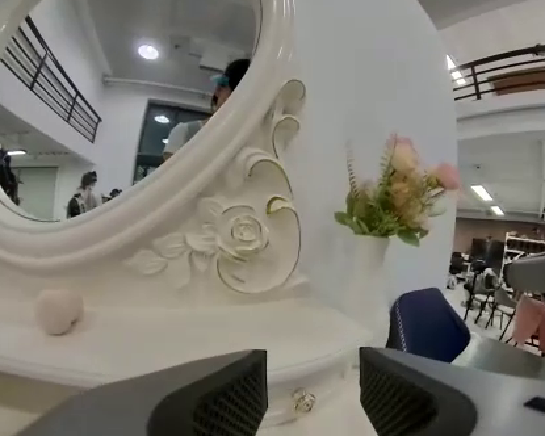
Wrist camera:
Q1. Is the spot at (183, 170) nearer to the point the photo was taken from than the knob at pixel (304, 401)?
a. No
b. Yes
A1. a. No

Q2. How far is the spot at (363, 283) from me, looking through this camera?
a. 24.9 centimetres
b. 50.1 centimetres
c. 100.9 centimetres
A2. a. 24.9 centimetres

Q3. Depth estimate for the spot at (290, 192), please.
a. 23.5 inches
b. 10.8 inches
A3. b. 10.8 inches

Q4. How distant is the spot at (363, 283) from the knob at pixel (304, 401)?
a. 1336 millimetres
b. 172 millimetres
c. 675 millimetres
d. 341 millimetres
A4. b. 172 millimetres

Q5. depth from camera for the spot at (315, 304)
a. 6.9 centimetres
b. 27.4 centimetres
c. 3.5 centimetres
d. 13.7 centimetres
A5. b. 27.4 centimetres

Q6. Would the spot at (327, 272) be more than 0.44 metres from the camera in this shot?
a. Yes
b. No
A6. b. No

